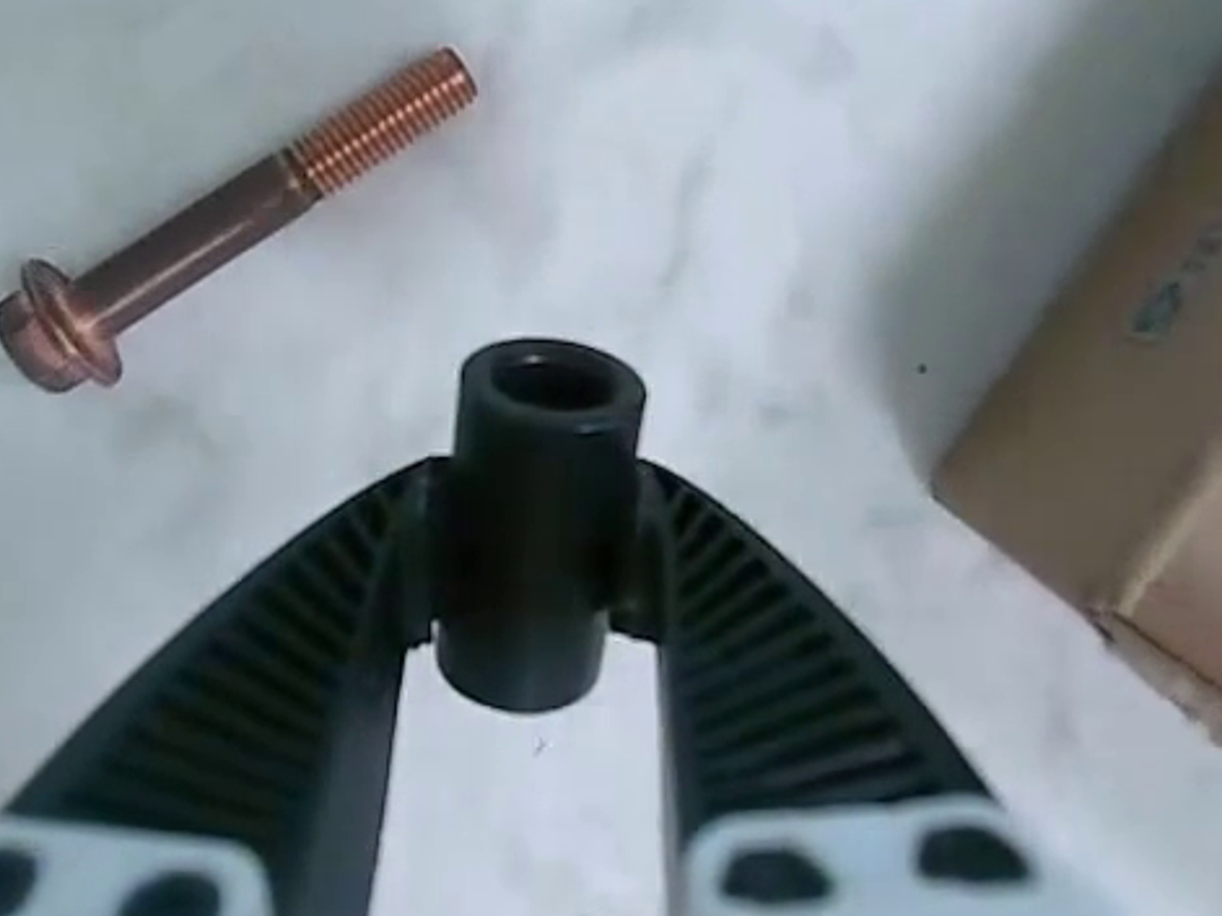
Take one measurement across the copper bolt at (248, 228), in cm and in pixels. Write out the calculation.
True size ≈ 6.3 cm
Opposite edges: (9, 354), (414, 142)
Apparent size = √((414 − 9)² + (354 − 142)²) = 457 px
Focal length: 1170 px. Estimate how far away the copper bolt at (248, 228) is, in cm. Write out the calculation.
Distance = focal length × true size ÷ apparent size = 1170 × 6.3 ÷ 457 = 16.1 cm
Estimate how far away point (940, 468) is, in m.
0.181
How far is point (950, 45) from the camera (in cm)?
17.5
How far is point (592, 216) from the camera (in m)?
0.175
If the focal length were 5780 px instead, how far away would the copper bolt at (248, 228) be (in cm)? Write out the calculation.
Distance = focal length × true size ÷ apparent size = 5780 × 6.3 ÷ 457 = 79.7 cm
